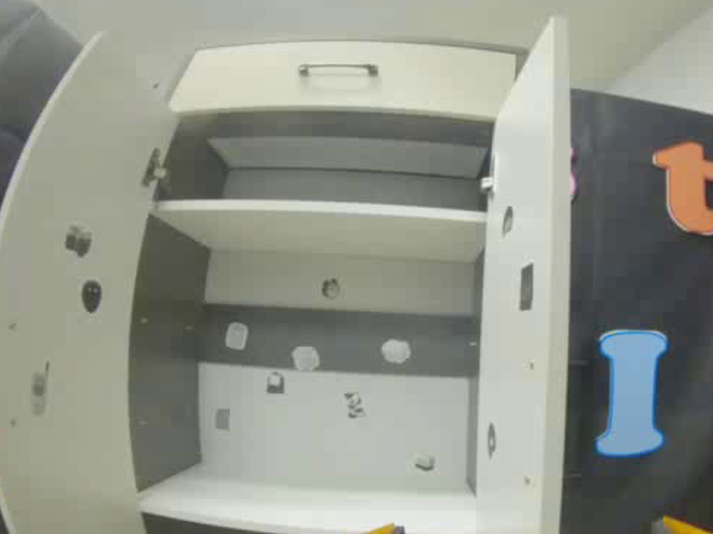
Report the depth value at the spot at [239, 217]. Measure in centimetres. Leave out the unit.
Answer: 67.8
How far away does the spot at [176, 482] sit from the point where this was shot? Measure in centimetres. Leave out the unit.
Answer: 65.6
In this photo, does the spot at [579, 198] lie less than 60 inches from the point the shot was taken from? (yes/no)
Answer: Yes
